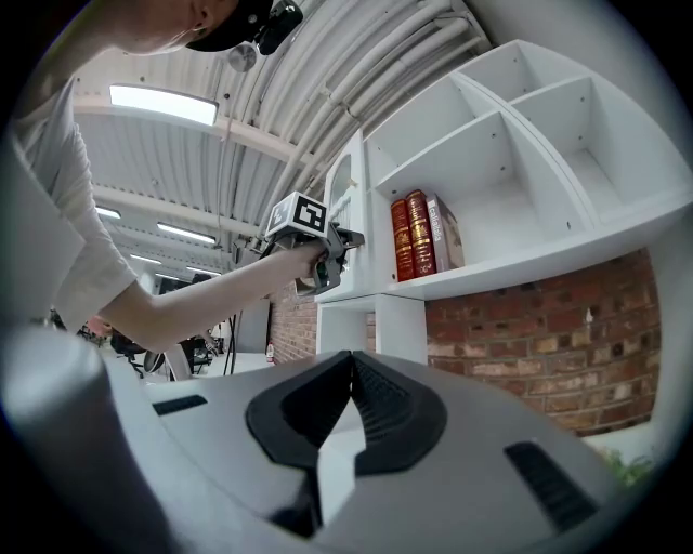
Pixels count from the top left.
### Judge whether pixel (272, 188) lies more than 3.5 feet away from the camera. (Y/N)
Y

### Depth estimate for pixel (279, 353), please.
5.9 feet

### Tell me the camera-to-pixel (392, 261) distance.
1.4 feet

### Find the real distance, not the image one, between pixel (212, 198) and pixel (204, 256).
6.6 feet

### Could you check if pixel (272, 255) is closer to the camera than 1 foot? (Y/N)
Y

